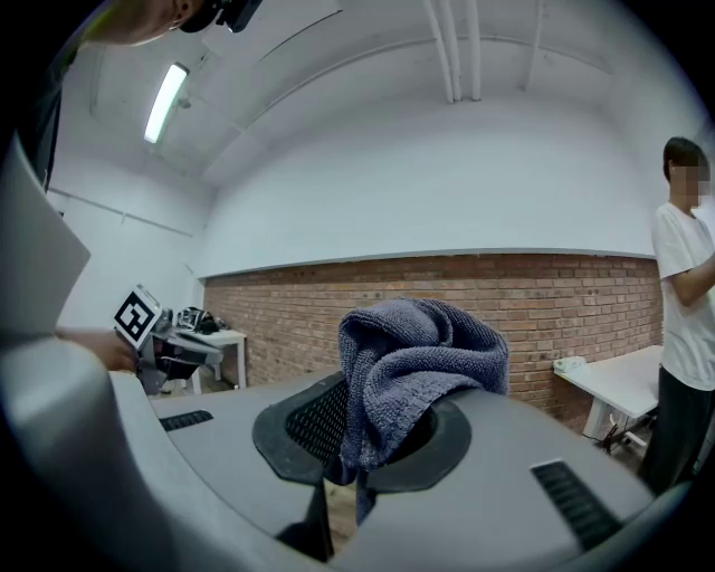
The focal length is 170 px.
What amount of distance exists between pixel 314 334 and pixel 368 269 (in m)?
0.614

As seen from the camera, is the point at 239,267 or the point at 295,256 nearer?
the point at 295,256

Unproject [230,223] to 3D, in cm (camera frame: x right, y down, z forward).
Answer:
(-171.0, -76.8, 174.4)

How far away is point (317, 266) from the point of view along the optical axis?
1272 millimetres

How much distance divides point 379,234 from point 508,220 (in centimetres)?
70.9

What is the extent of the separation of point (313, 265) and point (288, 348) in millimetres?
704

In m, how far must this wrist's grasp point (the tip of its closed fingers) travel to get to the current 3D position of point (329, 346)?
1.120

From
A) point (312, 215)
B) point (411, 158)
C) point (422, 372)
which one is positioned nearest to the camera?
point (422, 372)

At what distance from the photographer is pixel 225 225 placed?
1.820m

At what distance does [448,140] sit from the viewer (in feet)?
2.795

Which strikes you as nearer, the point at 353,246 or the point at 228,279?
the point at 353,246

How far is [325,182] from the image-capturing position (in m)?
1.169

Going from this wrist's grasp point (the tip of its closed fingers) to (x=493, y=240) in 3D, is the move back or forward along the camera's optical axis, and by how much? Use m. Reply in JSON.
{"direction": "forward", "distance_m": 0.609}

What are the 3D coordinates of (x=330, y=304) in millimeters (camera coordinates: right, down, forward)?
(-254, 140, 1179)

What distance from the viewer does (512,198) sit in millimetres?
688

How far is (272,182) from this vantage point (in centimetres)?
148.1

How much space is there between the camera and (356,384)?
0.082 m

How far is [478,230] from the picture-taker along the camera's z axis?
2.455 ft

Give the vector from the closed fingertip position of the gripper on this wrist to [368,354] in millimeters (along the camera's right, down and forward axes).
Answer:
(8, -17, -23)

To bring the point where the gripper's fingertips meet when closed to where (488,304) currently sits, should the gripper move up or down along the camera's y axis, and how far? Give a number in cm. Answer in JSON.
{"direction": "down", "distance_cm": 5.5}

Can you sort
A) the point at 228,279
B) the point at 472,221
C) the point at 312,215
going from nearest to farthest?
the point at 472,221, the point at 312,215, the point at 228,279

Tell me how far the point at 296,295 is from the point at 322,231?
55.9cm

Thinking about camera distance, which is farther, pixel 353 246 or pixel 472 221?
pixel 353 246

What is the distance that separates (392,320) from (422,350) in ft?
0.071

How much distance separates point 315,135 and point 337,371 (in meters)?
2.036

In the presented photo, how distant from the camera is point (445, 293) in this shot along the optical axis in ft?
2.976

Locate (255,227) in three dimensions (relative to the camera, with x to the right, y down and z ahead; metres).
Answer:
(-1.105, -0.573, 1.471)
